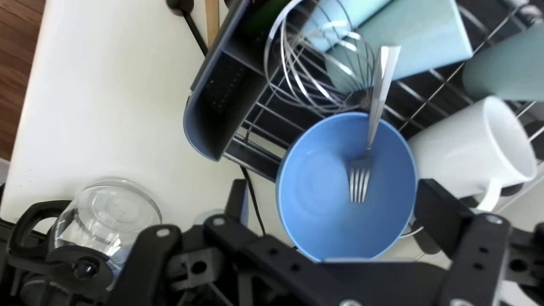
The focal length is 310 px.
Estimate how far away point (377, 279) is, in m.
0.09
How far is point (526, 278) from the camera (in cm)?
11.3
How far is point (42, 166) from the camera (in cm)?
52.5
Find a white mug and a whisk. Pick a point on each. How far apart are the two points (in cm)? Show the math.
White mug: pixel (471, 145), depth: about 32.3 cm
Whisk: pixel (314, 63), depth: about 37.3 cm
Gap across the image: about 18.5 cm
Depth gap = 37.3 - 32.3 = 5.0 cm
Total distance = sqrt(gap across the image^2 + depth gap^2) = sqrt(18.5^2 + 5.0^2) = 19.2 cm
